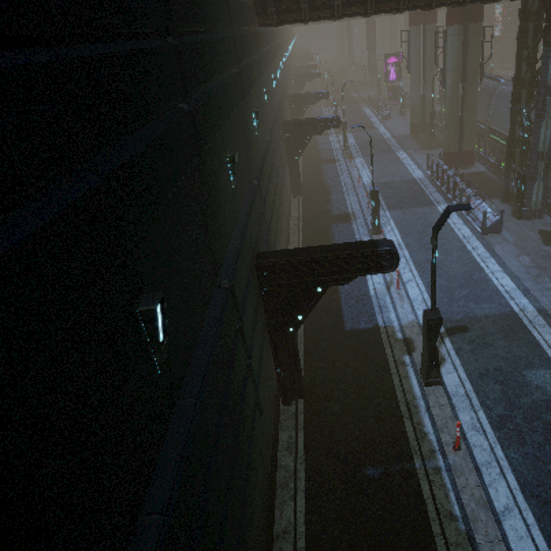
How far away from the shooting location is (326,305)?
692 inches

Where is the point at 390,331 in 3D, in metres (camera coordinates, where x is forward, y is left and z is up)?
(15.51, -4.18, -2.00)

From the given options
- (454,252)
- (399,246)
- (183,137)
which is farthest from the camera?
(399,246)

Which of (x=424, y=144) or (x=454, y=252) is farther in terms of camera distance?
(x=424, y=144)

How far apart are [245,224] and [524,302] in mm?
11428

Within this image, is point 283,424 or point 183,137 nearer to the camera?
point 183,137

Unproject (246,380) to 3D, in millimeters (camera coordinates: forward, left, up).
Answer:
(8828, 522, -2048)

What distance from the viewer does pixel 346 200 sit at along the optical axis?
1072 inches

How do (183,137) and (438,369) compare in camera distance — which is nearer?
(183,137)

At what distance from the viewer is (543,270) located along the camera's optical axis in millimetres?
17200

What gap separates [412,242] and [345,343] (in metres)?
8.19

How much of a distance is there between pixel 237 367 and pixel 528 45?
20.5 metres

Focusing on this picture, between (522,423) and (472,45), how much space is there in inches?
947

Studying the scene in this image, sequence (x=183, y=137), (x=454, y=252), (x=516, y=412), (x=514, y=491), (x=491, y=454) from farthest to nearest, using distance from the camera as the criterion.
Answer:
(x=454, y=252), (x=516, y=412), (x=491, y=454), (x=514, y=491), (x=183, y=137)

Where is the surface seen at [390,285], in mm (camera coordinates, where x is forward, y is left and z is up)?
(18049, -4882, -378)

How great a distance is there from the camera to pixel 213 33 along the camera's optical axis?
10.1 m

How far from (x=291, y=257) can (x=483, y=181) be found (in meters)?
21.3

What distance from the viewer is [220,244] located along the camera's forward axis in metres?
8.68

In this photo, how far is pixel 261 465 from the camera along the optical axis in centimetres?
1049

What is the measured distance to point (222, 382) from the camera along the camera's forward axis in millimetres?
6950

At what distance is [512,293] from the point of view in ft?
53.2

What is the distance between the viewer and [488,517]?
9.48 metres

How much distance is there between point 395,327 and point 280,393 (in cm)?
517
